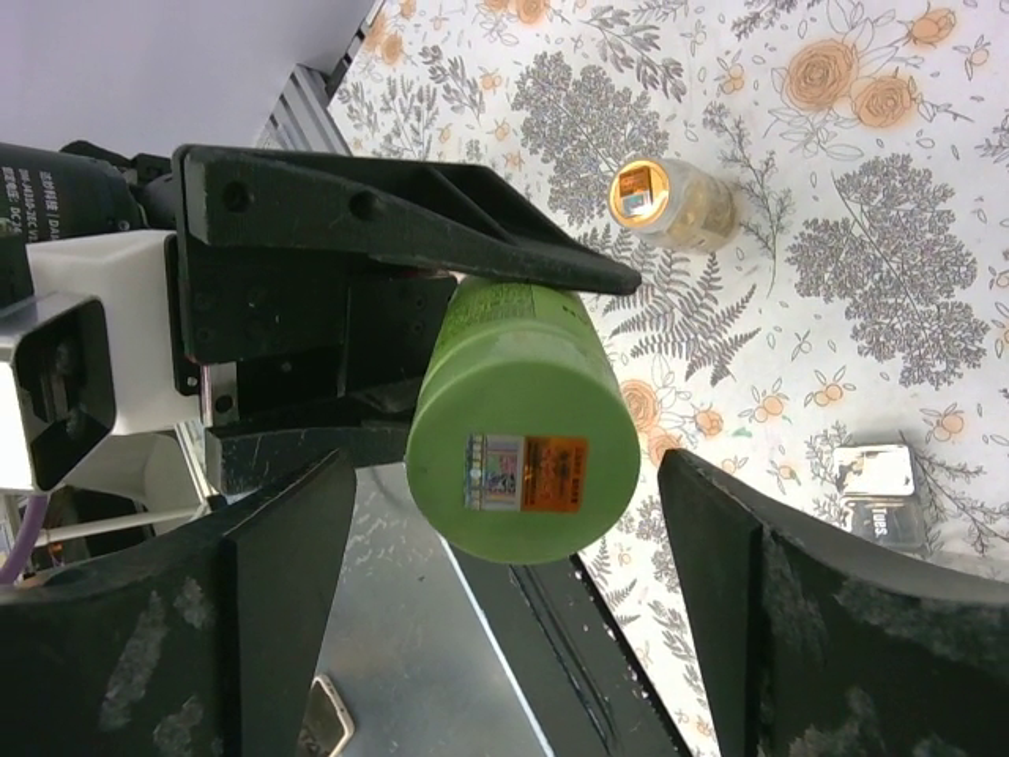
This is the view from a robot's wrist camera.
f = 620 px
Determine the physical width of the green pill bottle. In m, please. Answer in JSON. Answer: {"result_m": 0.046}
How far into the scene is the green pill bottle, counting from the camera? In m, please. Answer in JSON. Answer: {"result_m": 0.126}
